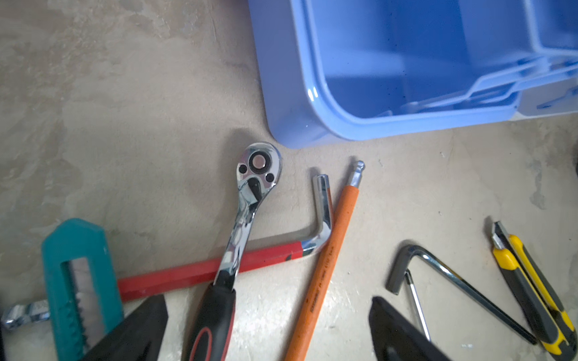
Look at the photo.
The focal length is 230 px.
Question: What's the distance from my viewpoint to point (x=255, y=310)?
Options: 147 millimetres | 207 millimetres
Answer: 147 millimetres

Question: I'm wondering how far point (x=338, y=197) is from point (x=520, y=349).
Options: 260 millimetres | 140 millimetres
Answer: 260 millimetres

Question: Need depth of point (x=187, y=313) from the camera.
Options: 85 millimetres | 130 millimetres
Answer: 130 millimetres

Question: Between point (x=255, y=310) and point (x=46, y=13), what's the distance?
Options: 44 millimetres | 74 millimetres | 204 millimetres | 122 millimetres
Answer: 204 millimetres

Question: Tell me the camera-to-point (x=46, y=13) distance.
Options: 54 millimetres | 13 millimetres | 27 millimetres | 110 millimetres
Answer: 110 millimetres

